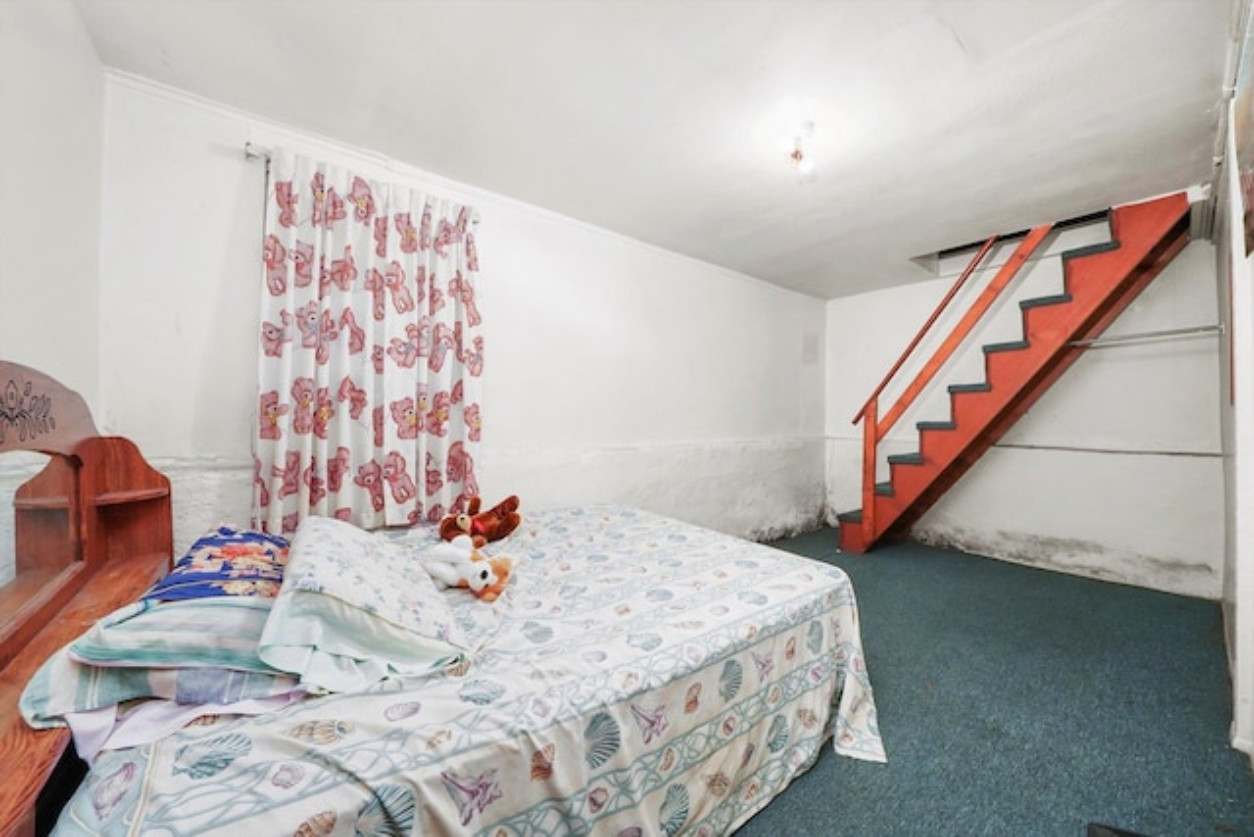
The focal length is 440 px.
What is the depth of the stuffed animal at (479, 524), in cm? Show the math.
Opposite edges: (439, 521), (521, 520)
Physical span ≈ 37.8 cm
Apparent span = √((521 − 439)² + (521 − 520)²) = 82 px
Depth = focal length × physical span / apparent span = 440 × 37.8 / 82 = 202.8 cm
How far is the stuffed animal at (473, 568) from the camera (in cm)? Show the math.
Opposite edges: (427, 551), (504, 590)
Physical span ≈ 30.0 cm
Apparent span = √((504 − 427)² + (590 − 551)²) = 86 px
Depth = focal length × physical span / apparent span = 440 × 30.0 / 86 = 153.5 cm
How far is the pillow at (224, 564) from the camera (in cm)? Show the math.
Opposite edges: (141, 598), (278, 590)
Physical span ≈ 36.8 cm
Apparent span = √((278 − 141)² + (598 − 590)²) = 137 px
Depth = focal length × physical span / apparent span = 440 × 36.8 / 137 = 118.2 cm
